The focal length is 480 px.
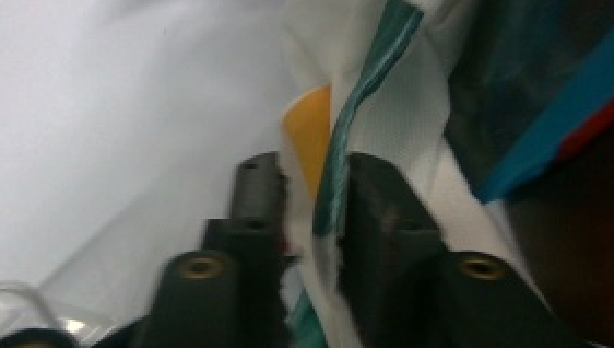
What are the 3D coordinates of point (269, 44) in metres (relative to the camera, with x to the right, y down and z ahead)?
(-0.017, -0.056, 0.206)

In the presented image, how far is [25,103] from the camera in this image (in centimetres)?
20.0

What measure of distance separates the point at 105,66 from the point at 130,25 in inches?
0.93

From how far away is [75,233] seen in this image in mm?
178

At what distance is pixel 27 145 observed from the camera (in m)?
0.193

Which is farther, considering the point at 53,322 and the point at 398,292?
the point at 53,322

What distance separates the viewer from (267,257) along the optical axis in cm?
7.9

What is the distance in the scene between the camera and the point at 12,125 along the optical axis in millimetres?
197

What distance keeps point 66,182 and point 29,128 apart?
34mm

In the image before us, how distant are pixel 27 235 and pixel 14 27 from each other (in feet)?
0.348

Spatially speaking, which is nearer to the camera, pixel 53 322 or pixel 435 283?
pixel 435 283

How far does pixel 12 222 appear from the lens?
0.180 meters

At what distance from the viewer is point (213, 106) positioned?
0.196 metres

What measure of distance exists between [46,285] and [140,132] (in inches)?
2.74

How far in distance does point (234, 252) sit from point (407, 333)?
0.106ft

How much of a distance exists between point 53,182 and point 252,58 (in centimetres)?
9.8

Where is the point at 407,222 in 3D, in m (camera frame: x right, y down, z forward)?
(0.016, 0.008, 0.080)

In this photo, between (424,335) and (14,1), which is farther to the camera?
(14,1)

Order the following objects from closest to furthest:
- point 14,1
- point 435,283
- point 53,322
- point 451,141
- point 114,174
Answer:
1. point 435,283
2. point 451,141
3. point 53,322
4. point 114,174
5. point 14,1

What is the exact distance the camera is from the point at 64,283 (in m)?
0.171

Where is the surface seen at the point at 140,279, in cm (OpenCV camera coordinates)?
(-6.2, 3.9, 17.1)

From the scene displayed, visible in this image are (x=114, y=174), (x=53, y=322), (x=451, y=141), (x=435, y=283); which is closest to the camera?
(x=435, y=283)

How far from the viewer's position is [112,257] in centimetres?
17.4
